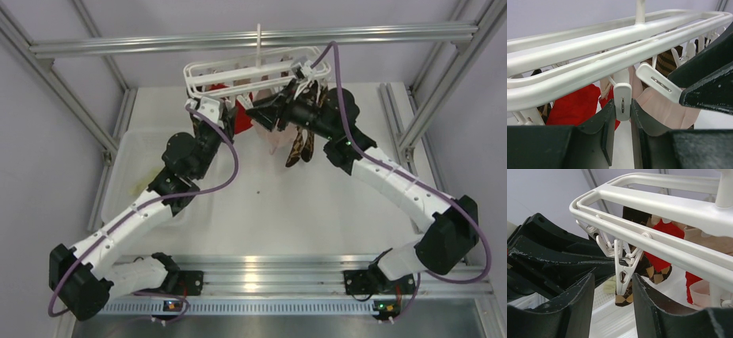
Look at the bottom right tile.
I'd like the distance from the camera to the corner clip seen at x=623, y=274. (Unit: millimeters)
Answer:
176 mm
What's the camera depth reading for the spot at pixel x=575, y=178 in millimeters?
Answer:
602 mm
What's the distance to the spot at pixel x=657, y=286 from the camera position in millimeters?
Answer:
573 mm
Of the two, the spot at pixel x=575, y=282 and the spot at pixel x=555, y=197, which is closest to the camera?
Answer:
the spot at pixel x=575, y=282
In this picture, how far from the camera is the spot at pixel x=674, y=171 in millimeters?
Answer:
702 mm
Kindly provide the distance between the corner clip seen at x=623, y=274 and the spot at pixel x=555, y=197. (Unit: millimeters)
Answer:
562 mm
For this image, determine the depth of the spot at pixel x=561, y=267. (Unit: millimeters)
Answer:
172 mm
